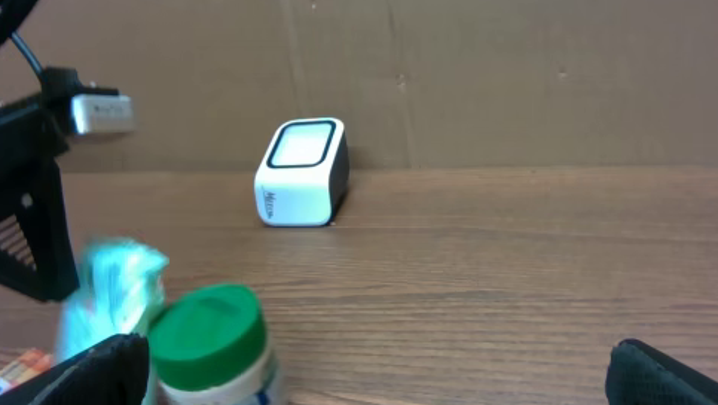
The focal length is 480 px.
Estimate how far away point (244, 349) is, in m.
0.26
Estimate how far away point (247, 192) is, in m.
0.66
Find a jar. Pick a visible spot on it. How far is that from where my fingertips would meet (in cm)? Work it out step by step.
Where the fingertips would meet: pixel (378, 361), depth: about 9.5 cm
Jar: pixel (210, 344), depth: about 26.1 cm
Ahead = object depth - fingertip depth = 26.1 - 9.5 = 16.6 cm
Right of the fingertips: about -9.2 cm
Down from the fingertips: about 5.2 cm
Distance = sqrt(ahead^2 + right^2 + down^2) = sqrt(16.6^2 + (-9.2)^2 + 5.2^2) = 19.7 cm
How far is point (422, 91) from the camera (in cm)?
60.6
